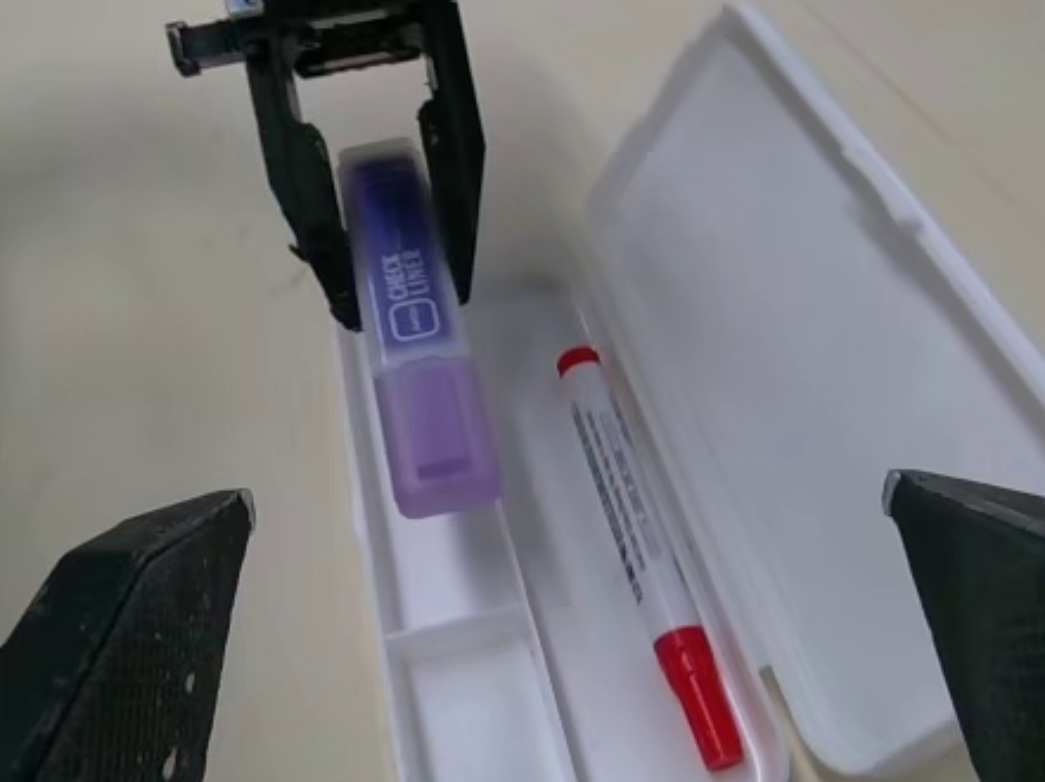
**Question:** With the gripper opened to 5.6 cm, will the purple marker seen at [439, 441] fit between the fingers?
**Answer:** yes

